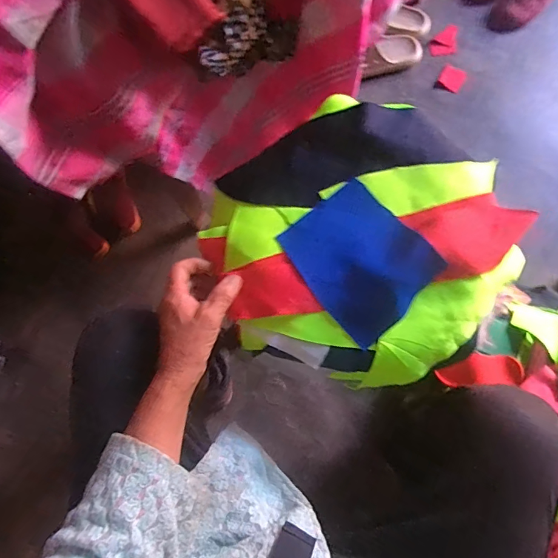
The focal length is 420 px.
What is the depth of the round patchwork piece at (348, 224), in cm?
45.3
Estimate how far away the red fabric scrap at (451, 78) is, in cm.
95.4
